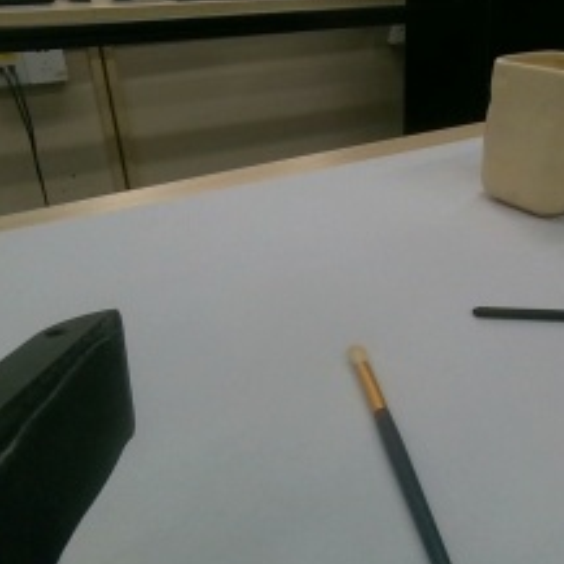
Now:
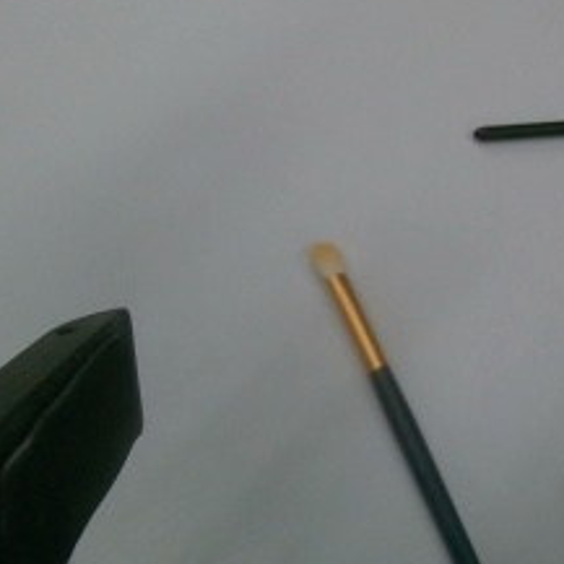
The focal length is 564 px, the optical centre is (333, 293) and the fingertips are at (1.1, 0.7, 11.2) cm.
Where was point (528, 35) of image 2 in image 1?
[515, 270]
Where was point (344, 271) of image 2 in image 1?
[367, 360]
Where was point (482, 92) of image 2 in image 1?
[479, 294]
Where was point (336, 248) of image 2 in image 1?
[364, 348]
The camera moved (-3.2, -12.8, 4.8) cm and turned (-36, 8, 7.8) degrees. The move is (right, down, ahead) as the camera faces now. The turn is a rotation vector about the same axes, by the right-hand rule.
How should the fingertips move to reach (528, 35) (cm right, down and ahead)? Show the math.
Same point in image 1: (515, 270)
Lens distortion: small
Corrected for the turn = (515, 270) rotated by (36, -8, -7.8) degrees = (433, -171)
Parallax in y = -171 - 35 = -206 px
Pixels from centre = -171 - 293 = -464 px
Depth = (focal length * move down - pixels from centre * move ahead) / parallax = (564 * (-12.8) - (-464) * 4.8) / (-206) = (-7219.2 - (-2227.2)) / (-206) = -4992 / (-206) = 24.2 cm
Right of the camera = (x - centre x) * depth / focal length = (528 - 333) * 24.2 / 564 = 8.4 cm
Down from the camera = (y - centre y) * depth / focal length = (35 - 293) * 24.2 / 564 = -11.1 cm
Offset = (right, down, depth) - fingertips = (8.4, -11.1, 24.2) - (1.1, 0.7, 11.2) = (7.3, -11.8, 13.0) cm
Between the fingers? no
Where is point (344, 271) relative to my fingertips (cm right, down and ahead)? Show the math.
Same point in image 1: (367, 360)
Lens distortion: small
Corrected for the turn = (367, 360) rotated by (36, -8, -7.8) degrees = (267, -22)
Parallax in y = -22 - 271 = -293 px
Pixels from centre = -22 - 293 = -315 px
Depth = (focal length * move down - pixels from centre * move ahead) / parallax = (564 * (-12.8) - (-315) * 4.8) / (-293) = (-7219.2 - (-1512)) / (-293) = -5707.2 / (-293) = 19.5 cm
Right of the camera = (x - centre x) * depth / focal length = (344 - 333) * 19.5 / 564 = 0.4 cm
Down from the camera = (y - centre y) * depth / focal length = (271 - 293) * 19.5 / 564 = -0.8 cm
Offset = (right, down, depth) - fingertips = (0.4, -0.8, 19.5) - (1.1, 0.7, 11.2) = (-0.7, -1.5, 8.3) cm
Between the fingers? no
